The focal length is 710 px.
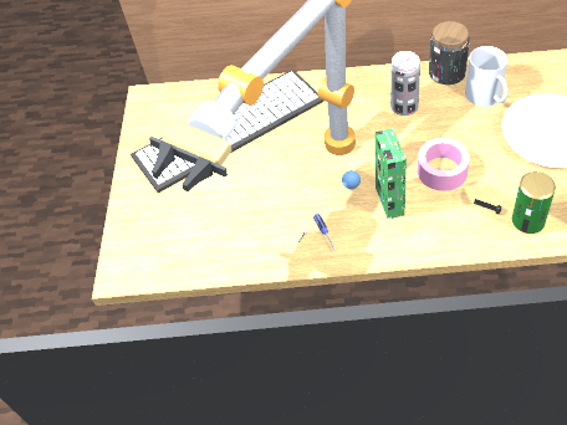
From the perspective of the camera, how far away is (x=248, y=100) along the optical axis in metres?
1.18

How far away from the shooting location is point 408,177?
1.49m

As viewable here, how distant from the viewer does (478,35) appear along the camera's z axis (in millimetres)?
1854

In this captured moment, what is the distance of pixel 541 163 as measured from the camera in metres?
1.45

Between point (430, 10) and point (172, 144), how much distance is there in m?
0.96

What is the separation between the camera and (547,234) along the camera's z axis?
4.499 feet

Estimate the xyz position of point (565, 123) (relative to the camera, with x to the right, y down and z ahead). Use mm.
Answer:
(628, -196, 1527)

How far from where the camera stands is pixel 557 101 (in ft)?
5.09

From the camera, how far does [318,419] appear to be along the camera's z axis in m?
1.19

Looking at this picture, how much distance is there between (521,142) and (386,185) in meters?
0.36

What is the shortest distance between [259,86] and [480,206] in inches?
21.40

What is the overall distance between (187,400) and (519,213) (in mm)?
701

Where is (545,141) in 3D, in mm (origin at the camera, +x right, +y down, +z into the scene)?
(572, -155, 1504)

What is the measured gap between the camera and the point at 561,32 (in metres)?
1.85

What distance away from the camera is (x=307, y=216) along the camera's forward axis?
4.803 feet

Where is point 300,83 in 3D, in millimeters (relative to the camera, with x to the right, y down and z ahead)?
(39, -305, 1673)
